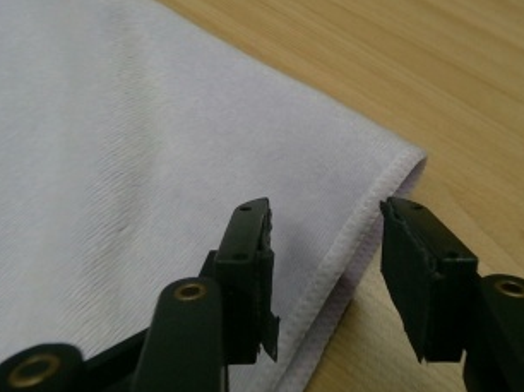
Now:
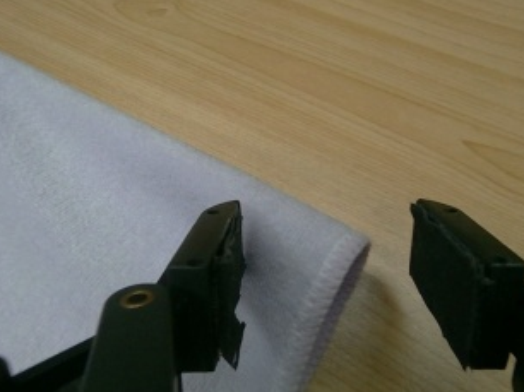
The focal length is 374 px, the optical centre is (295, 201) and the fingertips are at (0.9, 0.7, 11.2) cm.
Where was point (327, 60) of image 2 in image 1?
[423, 41]
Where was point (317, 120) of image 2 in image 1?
[414, 92]
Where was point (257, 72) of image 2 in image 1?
[361, 42]
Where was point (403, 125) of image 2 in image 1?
[489, 108]
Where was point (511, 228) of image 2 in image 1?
out of view
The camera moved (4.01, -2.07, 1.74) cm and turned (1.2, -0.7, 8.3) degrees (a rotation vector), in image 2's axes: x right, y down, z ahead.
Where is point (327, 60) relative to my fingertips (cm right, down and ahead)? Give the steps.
Match in image 1: (423, 41)
Lens distortion: small
Without the rotation = (423, 41) rotated by (-1.2, 0.7, -8.3) degrees = (403, 33)
Parallax in x = 403 - 327 = 76 px
Pixels from centre = 403 - 295 = 108 px
Depth = (focal length * move right - pixels from centre * move ahead) / parallax = (374 * 4.01 - 108 * 1.74) / 76 = (1499.74 - 187.92) / 76 = 1311.82 / 76 = 17.3 cm
Right of the camera = (x - centre x) * depth / focal length = (327 - 295) * 17.3 / 374 = 1.5 cm
Down from the camera = (y - centre y) * depth / focal length = (60 - 201) * 17.3 / 374 = -6.5 cm
Offset = (right, down, depth) - fingertips = (1.5, -6.5, 17.3) - (0.9, 0.7, 11.2) = (0.6, -7.2, 6.1) cm
Between the fingers? no
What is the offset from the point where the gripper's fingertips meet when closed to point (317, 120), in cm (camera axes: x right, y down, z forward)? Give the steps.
Match in image 1: (414, 92)
Lens distortion: small
Without the rotation = (414, 92) rotated by (-1.2, 0.7, -8.3) degrees = (402, 84)
Parallax in x = 402 - 317 = 85 px
Pixels from centre = 402 - 295 = 107 px
Depth = (focal length * move right - pixels from centre * move ahead) / parallax = (374 * 4.01 - 107 * 1.74) / 85 = (1499.74 - 186.18) / 85 = 1313.56 / 85 = 15.5 cm
Right of the camera = (x - centre x) * depth / focal length = (317 - 295) * 15.5 / 374 = 0.9 cm
Down from the camera = (y - centre y) * depth / focal length = (120 - 201) * 15.5 / 374 = -3.4 cm
Offset = (right, down, depth) - fingertips = (0.9, -3.4, 15.5) - (0.9, 0.7, 11.2) = (0.0, -4.1, 4.3) cm
Between the fingers? no
